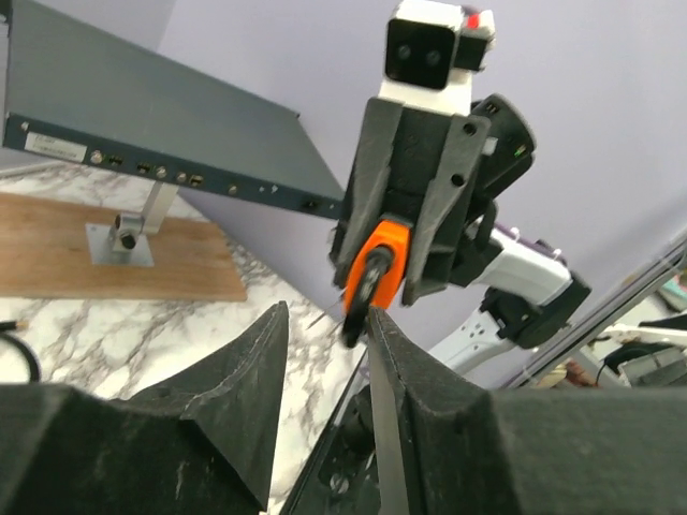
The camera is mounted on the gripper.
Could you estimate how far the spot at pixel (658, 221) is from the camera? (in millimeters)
726
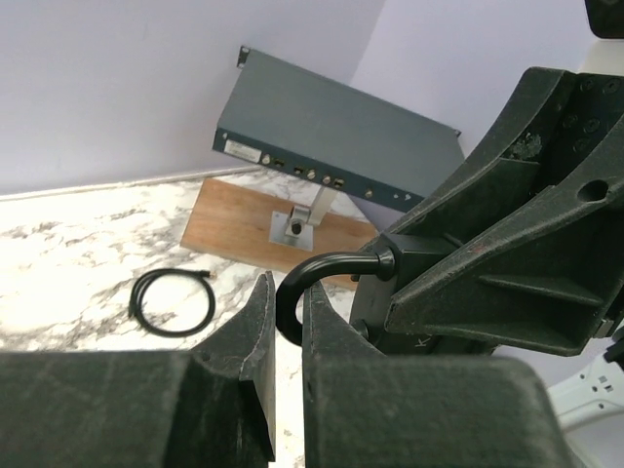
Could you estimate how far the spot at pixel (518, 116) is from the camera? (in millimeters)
162
